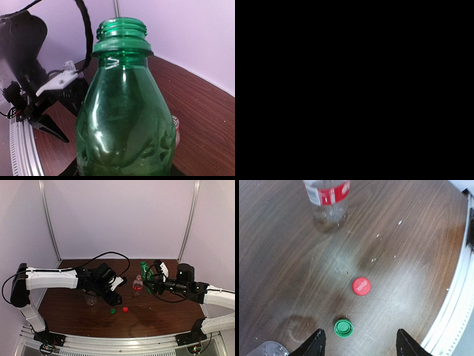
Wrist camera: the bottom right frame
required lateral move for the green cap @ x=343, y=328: left
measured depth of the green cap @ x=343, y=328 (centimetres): 19.1
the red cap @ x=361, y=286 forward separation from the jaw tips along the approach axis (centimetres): 10.4
